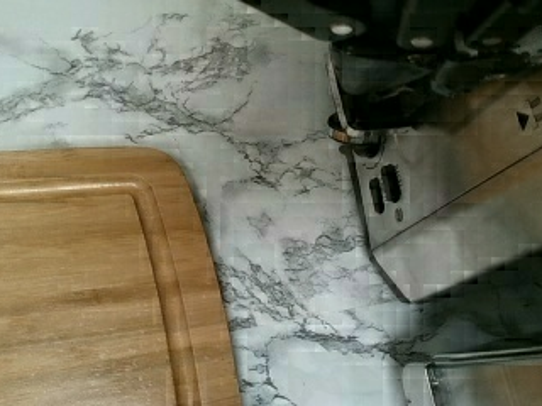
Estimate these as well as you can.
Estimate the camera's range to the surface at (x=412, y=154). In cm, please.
19.9 cm

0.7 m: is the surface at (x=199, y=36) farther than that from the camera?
no

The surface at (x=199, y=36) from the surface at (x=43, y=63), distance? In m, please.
0.082 m

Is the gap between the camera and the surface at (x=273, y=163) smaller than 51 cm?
yes

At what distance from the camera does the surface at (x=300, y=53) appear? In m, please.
0.305 m

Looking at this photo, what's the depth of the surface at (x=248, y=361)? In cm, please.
24.6 cm

